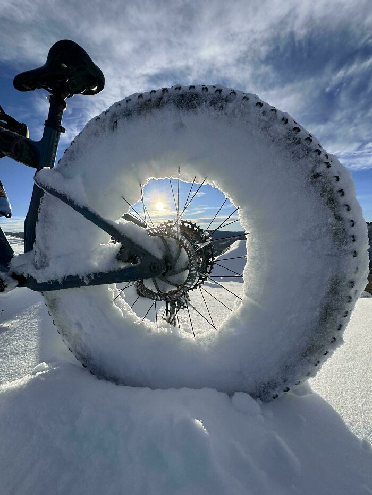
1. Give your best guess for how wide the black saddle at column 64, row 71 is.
15.0 centimeters.
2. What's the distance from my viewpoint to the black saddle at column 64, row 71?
70.5 centimeters.
